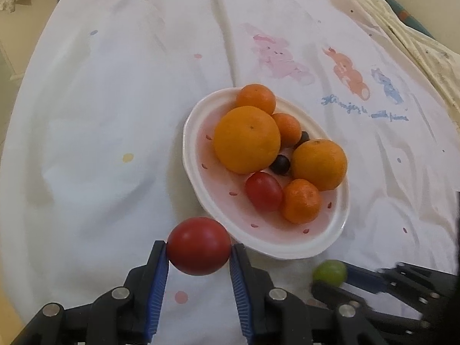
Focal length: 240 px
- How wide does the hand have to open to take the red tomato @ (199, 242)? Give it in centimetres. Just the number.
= 3
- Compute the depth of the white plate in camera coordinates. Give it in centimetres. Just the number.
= 21
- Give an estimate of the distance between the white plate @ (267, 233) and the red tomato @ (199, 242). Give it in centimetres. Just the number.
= 12
